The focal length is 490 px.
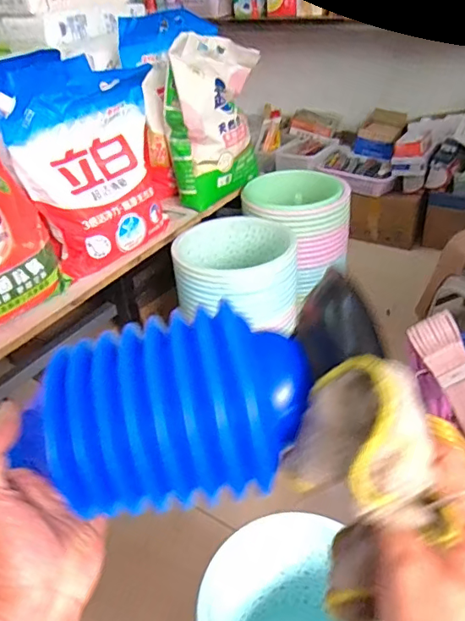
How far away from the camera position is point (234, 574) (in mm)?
639

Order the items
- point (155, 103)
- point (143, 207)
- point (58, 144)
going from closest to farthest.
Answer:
point (58, 144)
point (143, 207)
point (155, 103)

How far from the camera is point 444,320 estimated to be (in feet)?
2.602

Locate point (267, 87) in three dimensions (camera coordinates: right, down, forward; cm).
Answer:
(15.5, -98.7, 218.1)

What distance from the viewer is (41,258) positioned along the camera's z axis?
84.6 centimetres

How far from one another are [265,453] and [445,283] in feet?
3.783

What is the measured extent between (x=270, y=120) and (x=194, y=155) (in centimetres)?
119.5

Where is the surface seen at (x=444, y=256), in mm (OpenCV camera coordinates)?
(555, -141, 1291)

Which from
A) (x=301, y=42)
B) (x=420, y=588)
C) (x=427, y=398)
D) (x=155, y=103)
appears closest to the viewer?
(x=420, y=588)

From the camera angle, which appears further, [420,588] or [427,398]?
[427,398]

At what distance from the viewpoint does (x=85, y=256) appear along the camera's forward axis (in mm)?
938

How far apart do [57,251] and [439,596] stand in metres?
0.888

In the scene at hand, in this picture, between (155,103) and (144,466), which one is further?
(155,103)

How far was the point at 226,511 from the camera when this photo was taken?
3.499 ft

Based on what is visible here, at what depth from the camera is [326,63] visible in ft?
6.749

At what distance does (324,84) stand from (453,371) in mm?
1672

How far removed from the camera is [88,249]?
3.056 ft

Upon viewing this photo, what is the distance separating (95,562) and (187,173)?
937mm

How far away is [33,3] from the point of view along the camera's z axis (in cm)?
112.7

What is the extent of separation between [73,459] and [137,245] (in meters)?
0.778

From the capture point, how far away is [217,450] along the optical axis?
26.2 cm

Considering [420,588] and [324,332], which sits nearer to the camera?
[420,588]

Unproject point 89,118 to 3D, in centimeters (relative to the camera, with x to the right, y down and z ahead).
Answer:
(-26.5, -35.6, 91.0)
